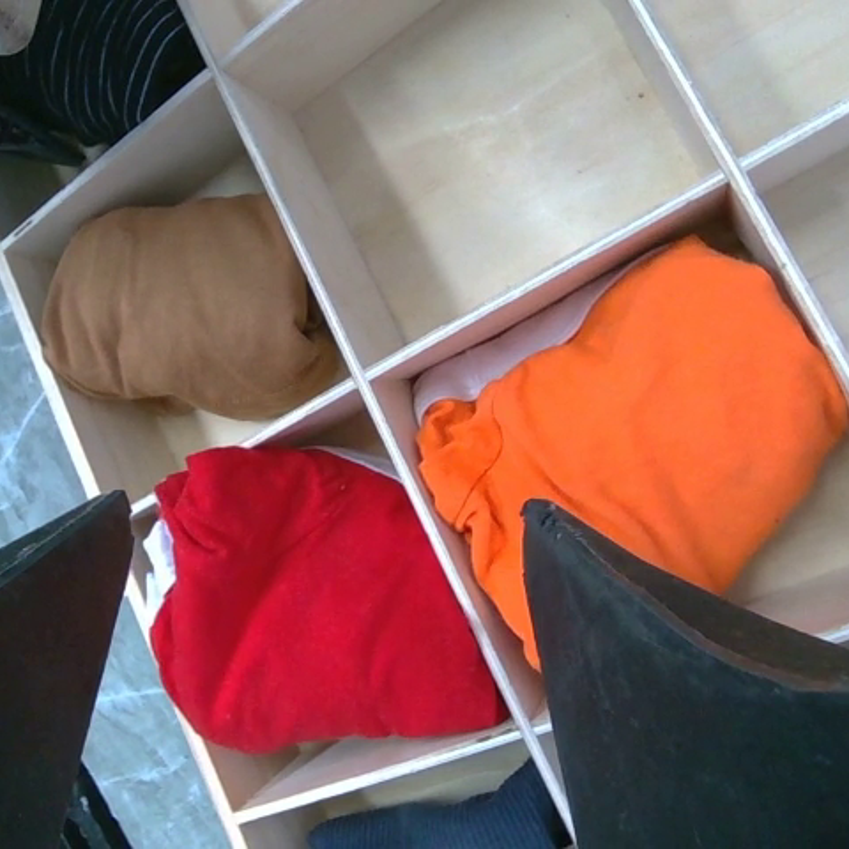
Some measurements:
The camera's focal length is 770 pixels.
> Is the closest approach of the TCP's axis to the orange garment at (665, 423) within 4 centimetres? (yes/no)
No
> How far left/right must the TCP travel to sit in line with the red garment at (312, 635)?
0.6 centimetres left
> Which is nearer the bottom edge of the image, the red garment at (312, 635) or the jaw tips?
The red garment at (312, 635)
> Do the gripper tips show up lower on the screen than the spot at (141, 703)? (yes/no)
No
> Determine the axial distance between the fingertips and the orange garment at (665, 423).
4.2 centimetres
